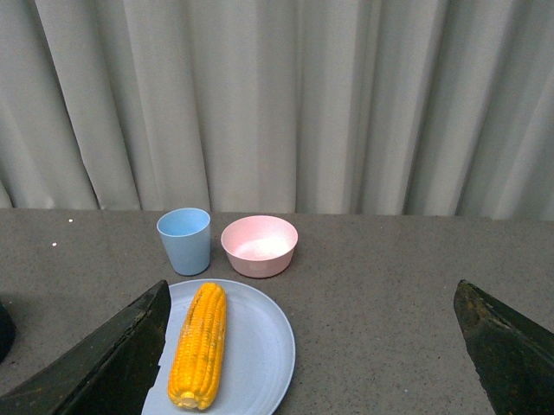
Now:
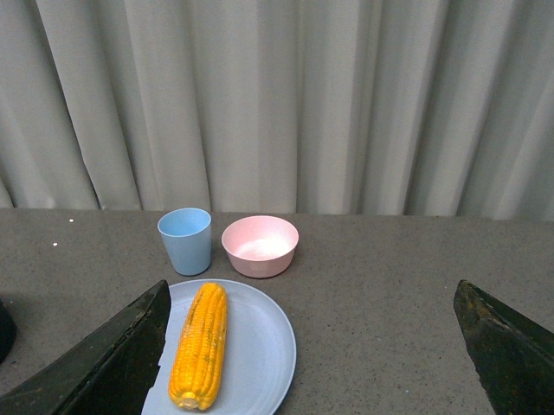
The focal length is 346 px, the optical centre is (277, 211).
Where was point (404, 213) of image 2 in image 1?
[403, 213]
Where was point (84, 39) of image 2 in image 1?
[83, 39]
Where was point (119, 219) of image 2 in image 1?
[119, 219]
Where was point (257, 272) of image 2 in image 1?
[256, 272]
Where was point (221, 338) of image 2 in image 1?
[220, 338]
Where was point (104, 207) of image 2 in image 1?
[103, 208]
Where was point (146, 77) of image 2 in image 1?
[145, 77]
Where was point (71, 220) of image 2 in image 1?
[70, 221]
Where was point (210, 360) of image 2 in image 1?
[209, 359]
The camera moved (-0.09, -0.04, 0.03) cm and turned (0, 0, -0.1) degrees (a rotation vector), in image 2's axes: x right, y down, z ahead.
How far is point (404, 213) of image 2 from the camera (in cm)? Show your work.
In image 1: (403, 213)
Lens distortion: small
With the camera's turn undone = (403, 213) rotated by (0, 0, 0.1) degrees = (403, 213)
Shift in x = 403 - 404 = -1 px, too small to triangulate
Estimated depth ~ 71.2 cm
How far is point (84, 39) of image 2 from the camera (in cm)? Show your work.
In image 1: (83, 39)
Lens distortion: small
With the camera's turn undone = (83, 39) rotated by (0, 0, 0.1) degrees = (83, 39)
Shift in x = 83 - 84 = -1 px, too small to triangulate
Estimated depth ~ 52.4 cm
